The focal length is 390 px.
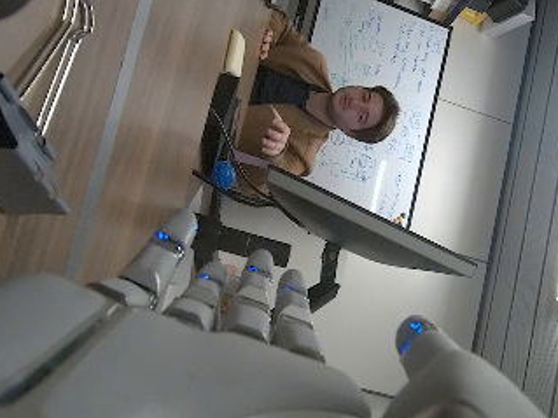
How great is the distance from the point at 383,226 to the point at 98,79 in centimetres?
45.6

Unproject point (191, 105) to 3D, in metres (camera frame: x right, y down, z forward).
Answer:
(-0.094, -0.104, 0.451)

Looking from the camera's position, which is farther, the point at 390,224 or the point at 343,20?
the point at 343,20

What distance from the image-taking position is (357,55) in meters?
2.064

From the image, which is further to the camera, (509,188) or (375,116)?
(509,188)

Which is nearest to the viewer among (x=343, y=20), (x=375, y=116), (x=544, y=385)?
(x=375, y=116)

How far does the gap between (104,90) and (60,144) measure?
0.157 feet

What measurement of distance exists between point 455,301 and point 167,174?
7.387ft

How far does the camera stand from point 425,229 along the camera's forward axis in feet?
7.386

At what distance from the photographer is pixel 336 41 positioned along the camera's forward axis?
2065mm

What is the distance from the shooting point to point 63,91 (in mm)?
209

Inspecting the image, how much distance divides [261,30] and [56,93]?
1081 millimetres

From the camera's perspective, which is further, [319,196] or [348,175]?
[348,175]

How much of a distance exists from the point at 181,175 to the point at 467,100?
227.6 cm

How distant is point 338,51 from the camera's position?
2.064m

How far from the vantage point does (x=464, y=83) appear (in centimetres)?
228.2

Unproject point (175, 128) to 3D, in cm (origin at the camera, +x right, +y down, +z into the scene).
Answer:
(-10.1, -7.3, 40.9)

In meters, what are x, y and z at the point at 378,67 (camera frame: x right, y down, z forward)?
(0.540, -0.691, 2.065)

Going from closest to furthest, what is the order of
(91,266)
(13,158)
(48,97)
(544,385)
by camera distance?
(13,158) → (48,97) → (91,266) → (544,385)

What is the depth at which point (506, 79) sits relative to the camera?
2.303 meters

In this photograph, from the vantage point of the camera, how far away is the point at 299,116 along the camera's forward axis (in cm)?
143.7

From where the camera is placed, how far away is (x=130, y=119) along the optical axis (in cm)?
29.6

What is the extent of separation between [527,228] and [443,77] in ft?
3.098
